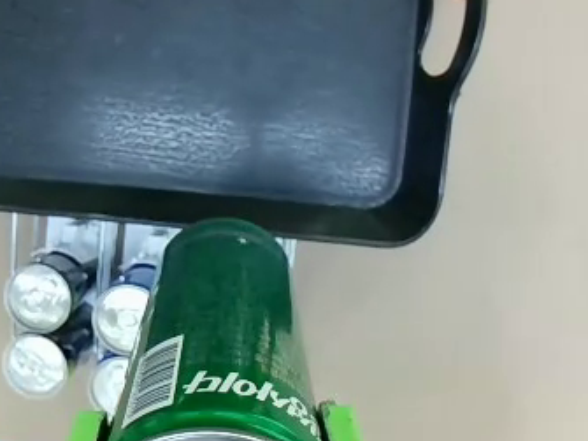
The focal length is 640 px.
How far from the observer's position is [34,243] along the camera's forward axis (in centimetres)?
55.8

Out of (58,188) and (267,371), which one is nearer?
(267,371)

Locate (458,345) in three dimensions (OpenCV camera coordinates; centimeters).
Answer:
(16.0, 11.8, 59.5)

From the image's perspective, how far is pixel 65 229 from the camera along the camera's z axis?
550 mm

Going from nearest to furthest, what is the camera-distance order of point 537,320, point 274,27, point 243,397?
1. point 243,397
2. point 274,27
3. point 537,320

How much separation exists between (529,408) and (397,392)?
146mm

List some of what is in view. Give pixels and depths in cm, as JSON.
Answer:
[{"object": "green can", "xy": [222, 385], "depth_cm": 12.9}, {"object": "tray", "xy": [139, 16], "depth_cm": 35.5}]

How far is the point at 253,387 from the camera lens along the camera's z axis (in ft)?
0.426

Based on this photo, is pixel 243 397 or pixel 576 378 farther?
pixel 576 378

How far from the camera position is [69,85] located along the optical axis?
0.358m

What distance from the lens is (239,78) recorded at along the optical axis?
1.194ft

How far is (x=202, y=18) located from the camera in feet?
1.173

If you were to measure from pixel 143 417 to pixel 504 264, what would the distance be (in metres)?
0.520

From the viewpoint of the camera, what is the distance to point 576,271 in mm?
595

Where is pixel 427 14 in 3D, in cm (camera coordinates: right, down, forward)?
(8.2, -12.3, 36.7)

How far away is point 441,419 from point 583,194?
261mm

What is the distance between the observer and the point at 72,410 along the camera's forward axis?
0.578 metres

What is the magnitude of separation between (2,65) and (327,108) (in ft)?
0.653
